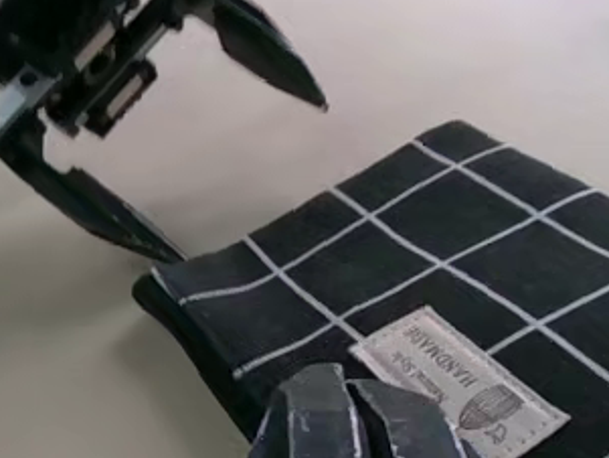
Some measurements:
Operator: Where along the depth axis is pixel column 527, row 436, counting from the camera in cm?
Robot: 17.8 cm
Operator: am i right that pixel column 575, row 438 is further from camera than pixel column 245, row 43
Robot: no
Operator: Distance between pixel column 605, row 454 and pixel column 304, row 422 please
Give it in cm.
Robot: 12.1 cm
Operator: Depth reading at pixel column 395, row 438 in cm?
Robot: 7.2 cm
Operator: What's the camera depth reading for pixel column 605, row 454 in cm?
Robot: 16.9 cm
Operator: Distance of pixel column 304, row 422 from the lens in cm?
Robot: 7.2 cm
Operator: From where this photo was taken, how far away is pixel column 112, row 41 in cm?
Robot: 28.2 cm
